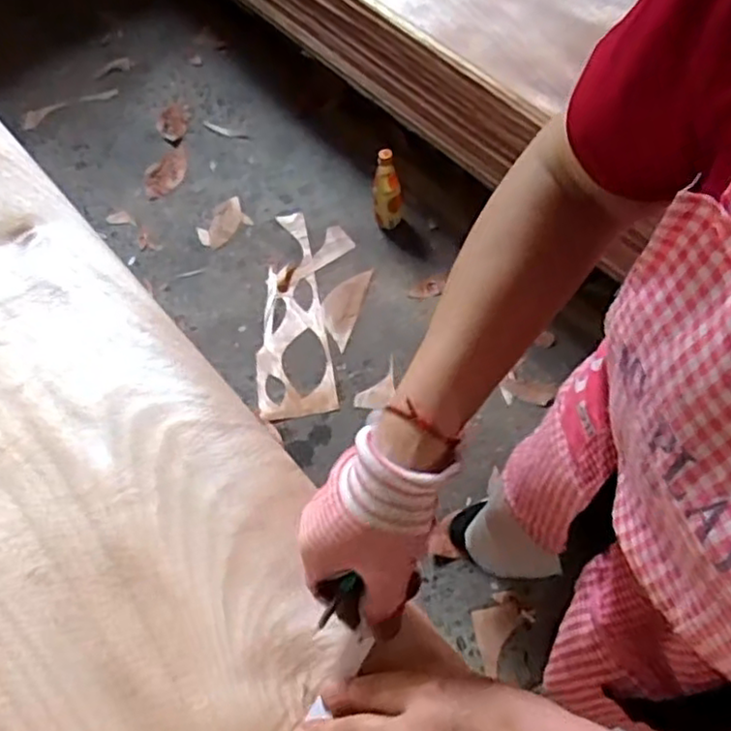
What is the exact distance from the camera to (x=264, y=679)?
0.43 metres

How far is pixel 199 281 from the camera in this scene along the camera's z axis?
1.55 metres

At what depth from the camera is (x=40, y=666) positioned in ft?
1.39

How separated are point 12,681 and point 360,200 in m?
1.33

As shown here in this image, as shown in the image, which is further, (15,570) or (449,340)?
(15,570)

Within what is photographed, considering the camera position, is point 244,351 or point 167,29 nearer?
point 244,351

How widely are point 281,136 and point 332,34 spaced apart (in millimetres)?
393

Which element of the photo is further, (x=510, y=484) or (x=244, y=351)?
(x=244, y=351)

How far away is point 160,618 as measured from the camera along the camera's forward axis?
1.452ft

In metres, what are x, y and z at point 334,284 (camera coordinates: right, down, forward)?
(-0.069, -0.183, 1.527)

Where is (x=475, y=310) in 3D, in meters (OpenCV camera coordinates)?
(0.064, -0.032, 0.395)

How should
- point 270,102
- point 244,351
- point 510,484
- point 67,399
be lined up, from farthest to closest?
point 270,102, point 244,351, point 510,484, point 67,399

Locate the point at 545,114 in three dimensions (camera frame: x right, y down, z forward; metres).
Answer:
(0.310, -0.432, 1.159)

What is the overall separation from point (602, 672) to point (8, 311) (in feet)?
1.82

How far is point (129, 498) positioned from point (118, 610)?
7.7 cm

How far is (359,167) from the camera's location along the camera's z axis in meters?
1.75

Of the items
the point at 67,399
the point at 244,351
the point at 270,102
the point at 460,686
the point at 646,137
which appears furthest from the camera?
the point at 270,102

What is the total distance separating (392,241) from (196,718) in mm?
1270

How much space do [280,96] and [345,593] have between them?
1.60 metres

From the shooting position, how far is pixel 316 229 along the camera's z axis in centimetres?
158.9

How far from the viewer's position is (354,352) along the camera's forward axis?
4.689ft

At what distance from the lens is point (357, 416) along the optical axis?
1.38 meters

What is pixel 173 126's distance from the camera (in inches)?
70.09
